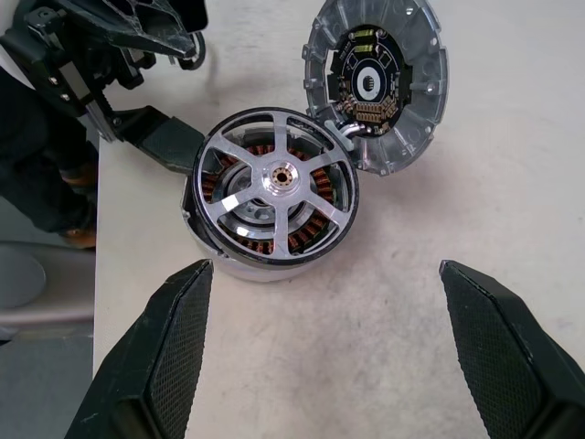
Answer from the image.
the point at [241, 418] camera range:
16.0 centimeters
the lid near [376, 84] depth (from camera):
16.0 centimeters
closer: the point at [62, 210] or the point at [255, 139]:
the point at [255, 139]
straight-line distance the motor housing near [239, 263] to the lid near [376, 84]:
10.3 centimeters
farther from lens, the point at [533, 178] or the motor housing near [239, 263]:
the point at [533, 178]
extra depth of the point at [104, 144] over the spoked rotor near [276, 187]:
8.6 centimeters
